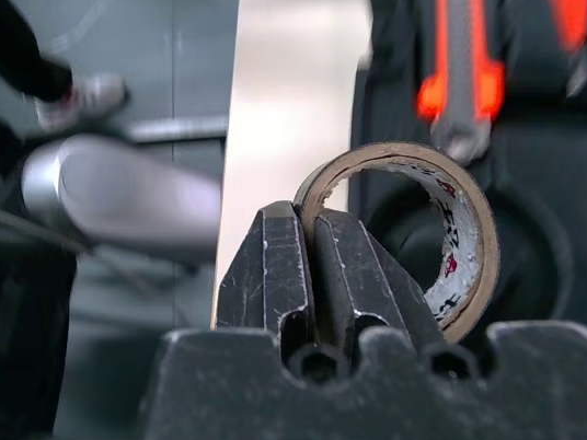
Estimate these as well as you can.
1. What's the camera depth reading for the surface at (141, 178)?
35.3cm
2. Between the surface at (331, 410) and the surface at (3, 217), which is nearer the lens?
the surface at (331, 410)
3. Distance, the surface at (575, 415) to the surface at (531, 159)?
11.5cm
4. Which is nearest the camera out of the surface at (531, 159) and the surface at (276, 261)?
the surface at (276, 261)
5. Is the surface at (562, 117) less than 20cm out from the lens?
yes
